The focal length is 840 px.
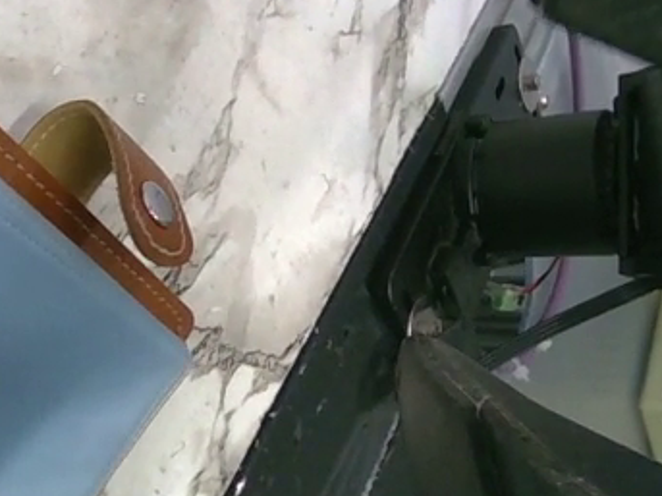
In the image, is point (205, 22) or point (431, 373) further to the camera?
point (205, 22)

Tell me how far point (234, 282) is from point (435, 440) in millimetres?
133

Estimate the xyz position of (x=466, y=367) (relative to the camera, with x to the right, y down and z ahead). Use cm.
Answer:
(2.0, 1.8, 12.8)

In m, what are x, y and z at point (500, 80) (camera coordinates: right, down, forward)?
(0.083, -0.083, 0.428)

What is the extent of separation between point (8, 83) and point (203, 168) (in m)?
0.070

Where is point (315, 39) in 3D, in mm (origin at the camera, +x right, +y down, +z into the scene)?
(-6, -73, 293)

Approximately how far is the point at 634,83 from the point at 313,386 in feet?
0.565

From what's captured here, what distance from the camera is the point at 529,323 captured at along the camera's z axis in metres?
0.456

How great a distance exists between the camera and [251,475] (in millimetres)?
255

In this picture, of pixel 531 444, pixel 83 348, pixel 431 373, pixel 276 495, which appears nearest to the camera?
pixel 531 444

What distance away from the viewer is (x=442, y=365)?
0.420ft

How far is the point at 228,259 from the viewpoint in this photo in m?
0.248

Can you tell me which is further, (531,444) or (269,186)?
(269,186)

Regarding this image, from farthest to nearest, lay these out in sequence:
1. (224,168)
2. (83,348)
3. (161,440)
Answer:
1. (224,168)
2. (161,440)
3. (83,348)

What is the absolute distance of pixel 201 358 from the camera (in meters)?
0.236

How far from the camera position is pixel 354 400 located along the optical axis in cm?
31.0

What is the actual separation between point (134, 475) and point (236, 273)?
0.068 m

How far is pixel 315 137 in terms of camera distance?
0.292 metres

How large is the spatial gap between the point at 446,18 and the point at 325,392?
191mm

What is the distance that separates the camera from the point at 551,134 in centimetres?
35.7

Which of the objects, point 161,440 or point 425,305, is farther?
point 425,305

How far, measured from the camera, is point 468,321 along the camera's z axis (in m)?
0.375

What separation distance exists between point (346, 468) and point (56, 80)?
0.177m
